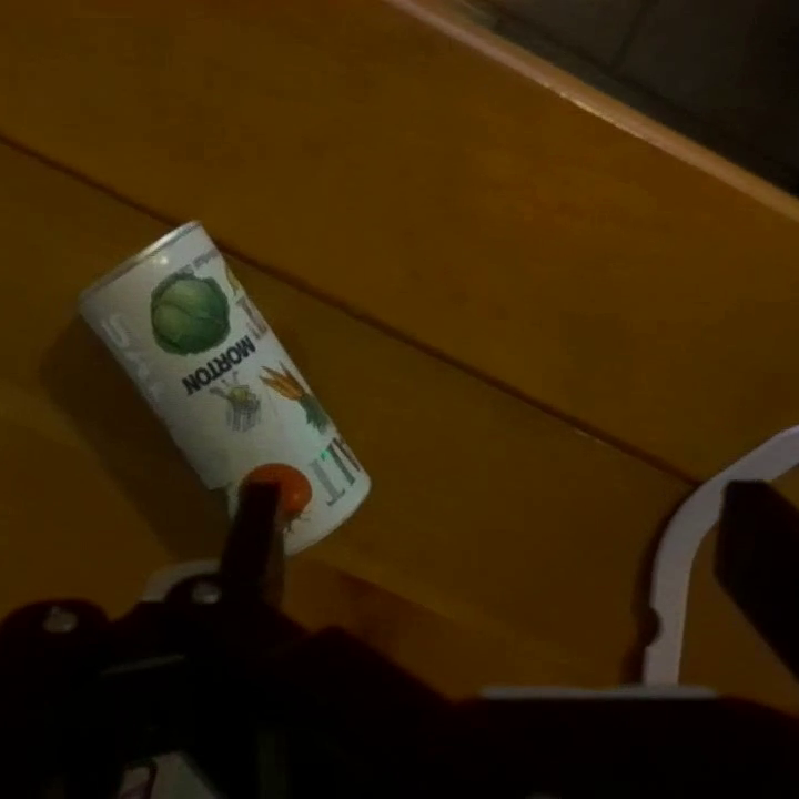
Q: the small white container near (x=171, y=312), width
Use meters. Digits only.
A: 0.037
Q: Along its longest axis, how long is the small white container near (x=171, y=312), in meters? Digits only.
A: 0.087
Q: Say the depth of the small white container near (x=171, y=312). Use meters. Digits only.
A: 0.203
